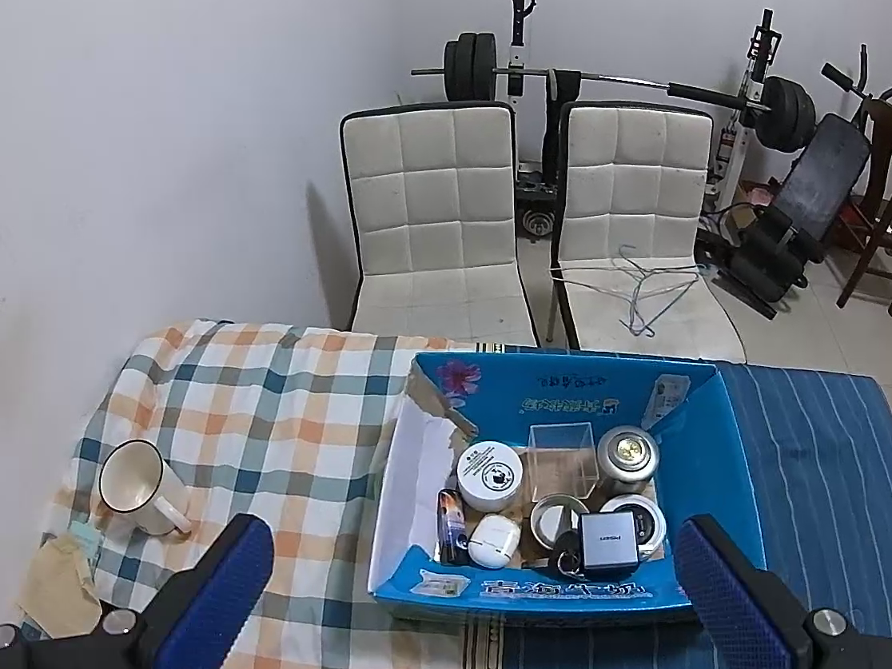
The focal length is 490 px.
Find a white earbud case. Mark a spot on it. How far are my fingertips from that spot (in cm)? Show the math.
Where the fingertips would meet: pixel (470, 500), depth ≈ 13.1 cm
White earbud case: pixel (493, 539), depth ≈ 46.9 cm
Forward = object depth − fingertip depth = 46.9 − 13.1 = 33.8 cm
Right of the fingertips ≈ 2.2 cm
Down from the fingertips ≈ 13.2 cm
Total distance = √(forward² + right² + down²) = √(33.8² + 2.2² + 13.2²) = 36.4 cm
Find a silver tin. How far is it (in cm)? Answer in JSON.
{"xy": [627, 458], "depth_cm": 48.7}
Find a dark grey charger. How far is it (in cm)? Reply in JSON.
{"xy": [609, 539], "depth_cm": 43.0}
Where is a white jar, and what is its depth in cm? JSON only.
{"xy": [489, 474], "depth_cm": 49.9}
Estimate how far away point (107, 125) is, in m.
0.468
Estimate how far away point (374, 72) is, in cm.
145.6
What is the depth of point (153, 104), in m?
0.546
